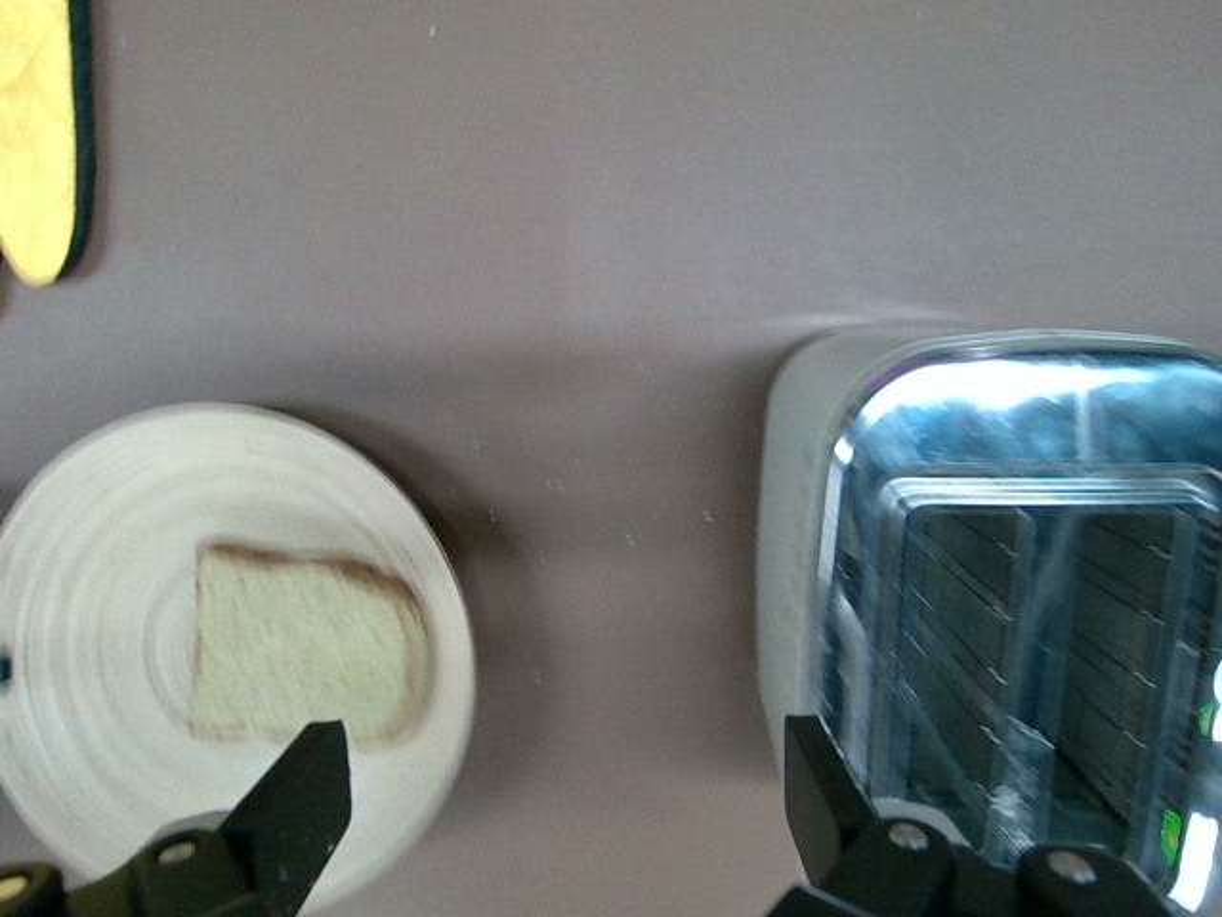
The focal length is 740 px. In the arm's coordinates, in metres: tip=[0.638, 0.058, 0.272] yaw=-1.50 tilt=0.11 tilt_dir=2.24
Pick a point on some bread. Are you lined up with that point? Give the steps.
Bread: at (302, 639)
Going straight down, the gripper lands at: (636, 479)
Error right in the image ≈ -0.198 m
Error up in the image ≈ -0.091 m
Image right, in the arm's axes = (cos(yaw), sin(yaw)) = (cos(-1.50), sin(-1.50)) = (0.071, -0.997)
Image up, in the arm's axes = (-sin(yaw), cos(yaw)) = (0.997, 0.071)
Move = error right · image right + error up · image up = -0.198 · (0.071, -0.997) + (-0.091) · (0.997, 0.071) = (-0.105, 0.191) m
Goal = tip + move = (0.638, 0.058) + (-0.105, 0.191) = (0.533, 0.249) m
Distance to move = √((-0.105)² + 0.191²) = 0.218 m
Lined up (within 0.02 m)? 0.218 ≥ 0.02, so no
